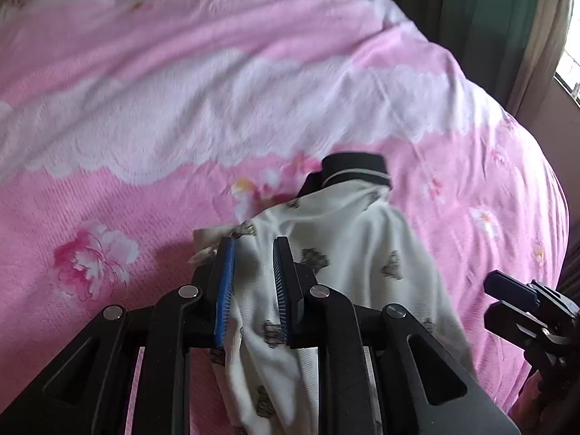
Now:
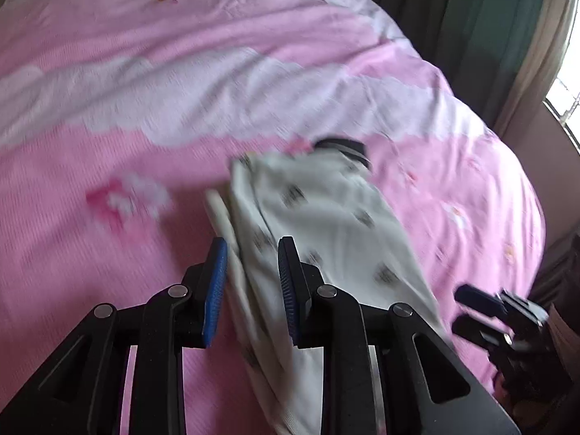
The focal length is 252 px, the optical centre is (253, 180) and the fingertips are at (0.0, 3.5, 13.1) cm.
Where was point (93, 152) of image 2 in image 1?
[56, 200]
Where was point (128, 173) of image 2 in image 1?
[95, 224]
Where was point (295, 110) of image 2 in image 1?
[294, 118]
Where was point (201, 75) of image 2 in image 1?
[175, 90]
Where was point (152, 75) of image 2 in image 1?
[117, 98]
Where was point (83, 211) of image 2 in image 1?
[51, 273]
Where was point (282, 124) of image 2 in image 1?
[279, 137]
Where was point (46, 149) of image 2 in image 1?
[11, 200]
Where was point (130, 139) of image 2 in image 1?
[96, 180]
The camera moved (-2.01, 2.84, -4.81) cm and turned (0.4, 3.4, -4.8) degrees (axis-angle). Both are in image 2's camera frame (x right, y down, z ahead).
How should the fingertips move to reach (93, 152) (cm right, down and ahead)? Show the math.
In image 1: (56, 200)
Lens distortion: too large to triangulate
Depth by eye ≈ 18.9 cm
Right of the camera ≈ -14.1 cm
Down from the camera ≈ -2.5 cm
From the fingertips = (right, down, depth) − fingertips = (-14.1, -2.5, 18.9) − (0.0, 3.5, 13.1) = (-14.1, -6.0, 5.8) cm
Would closing now pinch that exact spot? no
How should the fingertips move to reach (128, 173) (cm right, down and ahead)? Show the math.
In image 1: (95, 224)
Lens distortion: too large to triangulate
Depth by eye ≈ 19.8 cm
Right of the camera ≈ -10.7 cm
Down from the camera ≈ -0.6 cm
From the fingertips = (right, down, depth) − fingertips = (-10.7, -0.6, 19.8) − (0.0, 3.5, 13.1) = (-10.7, -4.1, 6.7) cm
Would closing now pinch that exact spot? no
